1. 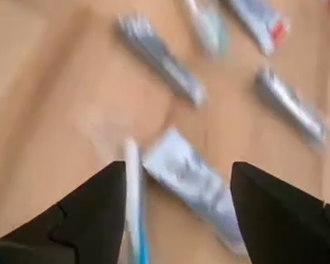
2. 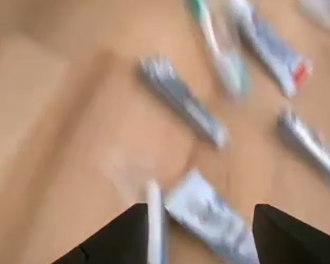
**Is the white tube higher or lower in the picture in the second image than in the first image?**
Lower

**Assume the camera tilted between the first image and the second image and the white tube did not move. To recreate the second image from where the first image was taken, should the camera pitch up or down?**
Up

